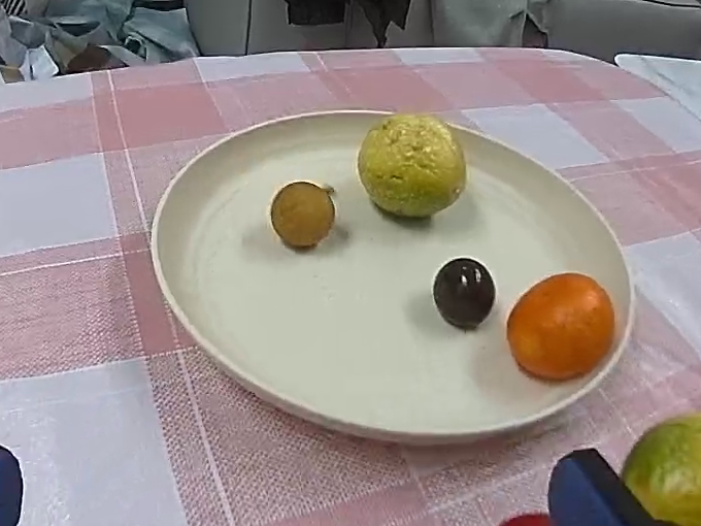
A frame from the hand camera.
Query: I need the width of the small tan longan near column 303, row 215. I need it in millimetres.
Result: 28 millimetres
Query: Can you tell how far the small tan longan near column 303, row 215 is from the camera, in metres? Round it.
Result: 0.26 metres
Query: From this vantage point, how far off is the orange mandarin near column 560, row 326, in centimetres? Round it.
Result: 21 centimetres
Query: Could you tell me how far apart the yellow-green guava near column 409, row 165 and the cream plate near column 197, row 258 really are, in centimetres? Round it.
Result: 10 centimetres
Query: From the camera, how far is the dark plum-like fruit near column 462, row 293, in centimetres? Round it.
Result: 23 centimetres
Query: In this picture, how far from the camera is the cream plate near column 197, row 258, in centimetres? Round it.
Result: 26 centimetres
